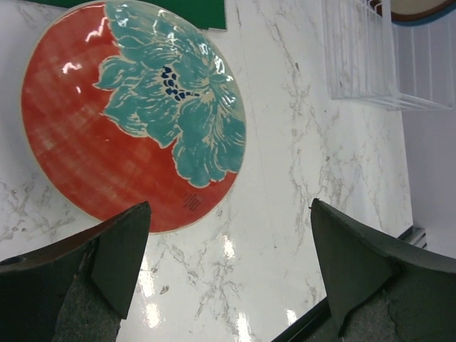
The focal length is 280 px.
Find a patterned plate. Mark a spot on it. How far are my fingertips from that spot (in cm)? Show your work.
Where the fingertips would meet: pixel (228, 207), depth ≈ 14.9 cm
Patterned plate: pixel (133, 117), depth ≈ 26.4 cm
Ahead = object depth − fingertip depth = 26.4 − 14.9 = 11.5 cm
Right of the fingertips ≈ -9.2 cm
Down from the fingertips ≈ -7.1 cm
Total distance = √(ahead² + right² + down²) = √(11.5² + (-9.2)² + (-7.1)²) = 16.3 cm
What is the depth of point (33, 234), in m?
0.22
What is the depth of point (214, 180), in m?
0.31
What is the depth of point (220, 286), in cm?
33.5
